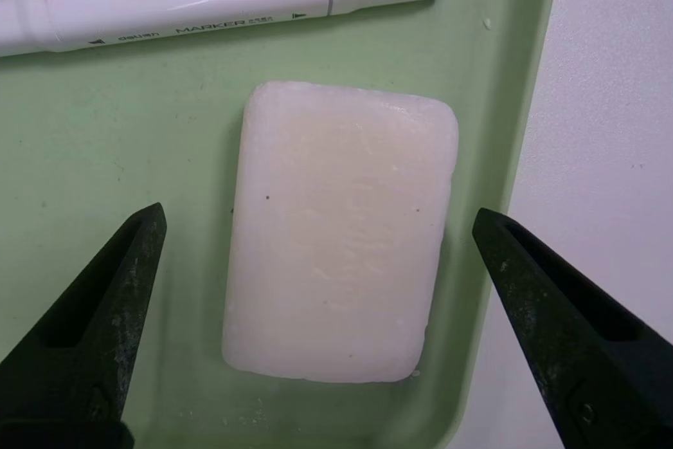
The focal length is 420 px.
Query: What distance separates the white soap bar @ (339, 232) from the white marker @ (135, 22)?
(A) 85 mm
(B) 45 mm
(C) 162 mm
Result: (A) 85 mm
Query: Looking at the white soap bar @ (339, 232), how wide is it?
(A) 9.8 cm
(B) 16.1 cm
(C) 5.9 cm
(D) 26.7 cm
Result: (C) 5.9 cm
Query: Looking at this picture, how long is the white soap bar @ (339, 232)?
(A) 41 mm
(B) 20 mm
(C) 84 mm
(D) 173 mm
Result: (C) 84 mm
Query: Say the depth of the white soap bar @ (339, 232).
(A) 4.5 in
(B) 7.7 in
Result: (A) 4.5 in
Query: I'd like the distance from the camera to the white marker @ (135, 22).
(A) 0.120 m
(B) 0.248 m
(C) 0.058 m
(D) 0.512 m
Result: (A) 0.120 m
